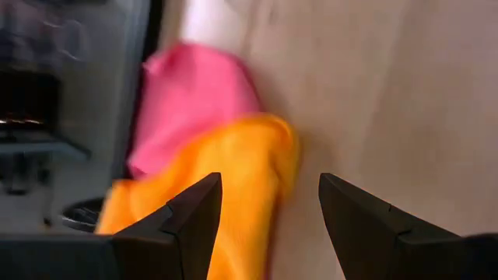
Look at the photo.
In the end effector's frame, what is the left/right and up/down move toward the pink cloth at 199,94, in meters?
0.048 m to the left and 0.025 m up should do it.

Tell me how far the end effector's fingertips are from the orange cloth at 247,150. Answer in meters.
Something like 0.051 m.

